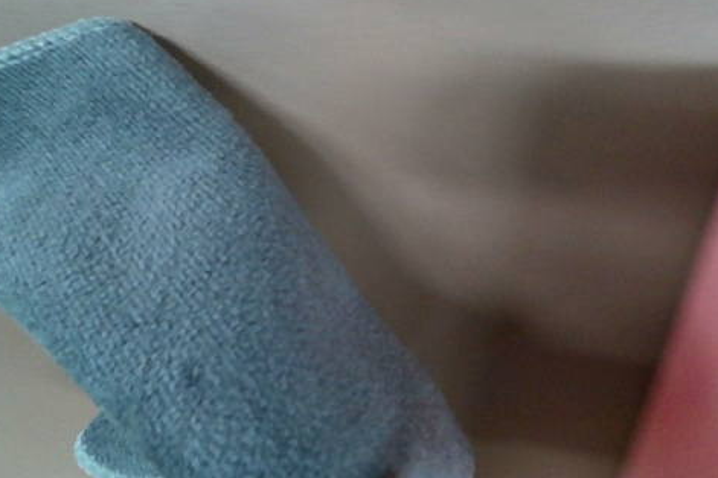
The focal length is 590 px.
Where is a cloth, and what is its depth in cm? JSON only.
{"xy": [162, 314], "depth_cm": 11.8}
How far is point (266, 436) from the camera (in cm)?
10.5
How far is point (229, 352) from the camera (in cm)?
11.2
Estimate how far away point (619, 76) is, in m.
0.15
